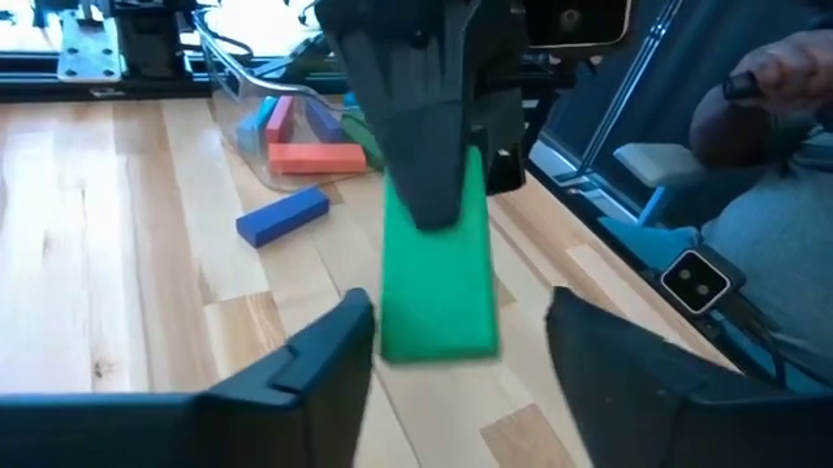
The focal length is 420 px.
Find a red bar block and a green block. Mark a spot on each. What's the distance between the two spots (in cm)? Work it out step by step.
Red bar block: pixel (296, 157), depth ~ 39.4 cm
Green block: pixel (437, 326), depth ~ 10.5 cm
Offset in the image plane ~ 15.5 cm
Depth offset = 39.4 - 10.5 = 28.9 cm
Straight-line distance = sqrt(offset in the image plane**2 + depth offset**2) = sqrt(15.5**2 + 28.9**2) = 32.8 cm
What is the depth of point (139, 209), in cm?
32.8
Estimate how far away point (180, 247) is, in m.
0.309
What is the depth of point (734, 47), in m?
1.606
